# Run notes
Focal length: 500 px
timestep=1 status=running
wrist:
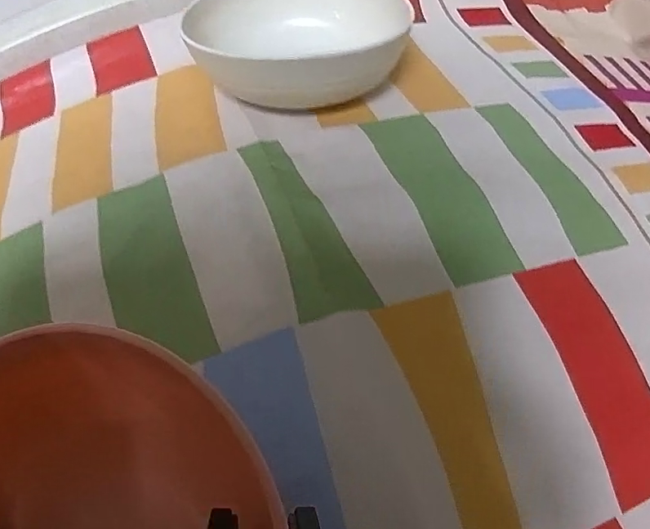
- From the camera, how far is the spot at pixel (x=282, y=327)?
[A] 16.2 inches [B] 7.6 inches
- B
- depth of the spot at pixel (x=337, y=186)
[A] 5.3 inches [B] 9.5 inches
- B
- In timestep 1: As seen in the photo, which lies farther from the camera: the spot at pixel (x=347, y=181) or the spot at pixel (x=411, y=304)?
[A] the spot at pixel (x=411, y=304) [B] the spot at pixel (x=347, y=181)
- B
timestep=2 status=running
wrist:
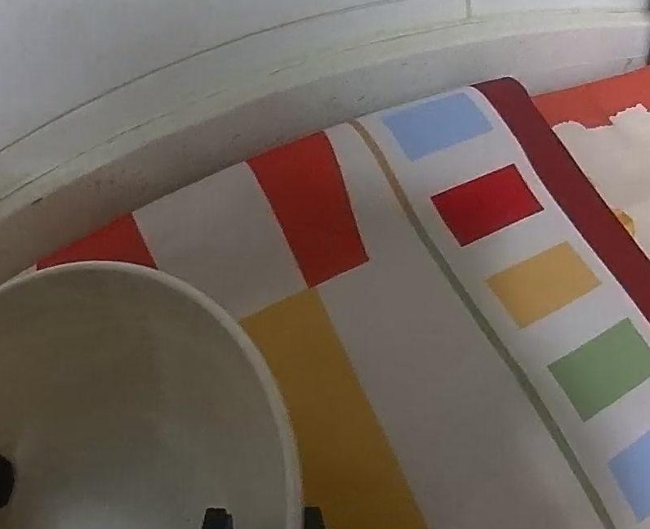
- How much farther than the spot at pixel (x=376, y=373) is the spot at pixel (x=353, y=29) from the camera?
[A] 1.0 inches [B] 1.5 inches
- B
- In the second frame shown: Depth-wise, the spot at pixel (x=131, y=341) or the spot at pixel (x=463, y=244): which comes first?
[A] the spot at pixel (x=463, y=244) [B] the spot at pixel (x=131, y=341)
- B
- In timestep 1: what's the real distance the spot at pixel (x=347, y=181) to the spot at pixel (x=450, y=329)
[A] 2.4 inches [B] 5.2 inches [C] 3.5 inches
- C
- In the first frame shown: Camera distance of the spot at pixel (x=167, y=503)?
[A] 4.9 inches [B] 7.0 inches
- A
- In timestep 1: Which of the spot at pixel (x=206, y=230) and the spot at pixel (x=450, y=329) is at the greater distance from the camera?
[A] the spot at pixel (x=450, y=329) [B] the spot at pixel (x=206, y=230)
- B
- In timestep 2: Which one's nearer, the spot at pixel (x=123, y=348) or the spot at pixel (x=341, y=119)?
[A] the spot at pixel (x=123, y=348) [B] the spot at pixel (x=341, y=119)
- A
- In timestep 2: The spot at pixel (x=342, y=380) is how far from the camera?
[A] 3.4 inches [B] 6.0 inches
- B
